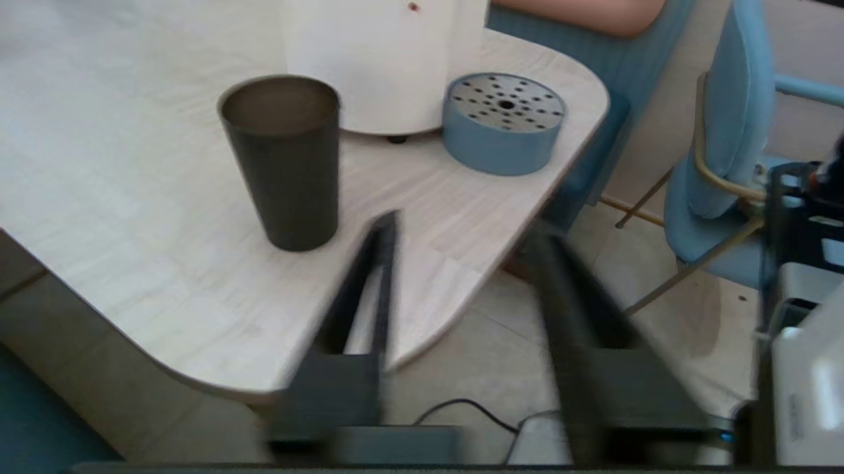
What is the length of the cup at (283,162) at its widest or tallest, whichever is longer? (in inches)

~5.2 inches

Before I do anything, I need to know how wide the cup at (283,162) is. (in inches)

~2.8 inches

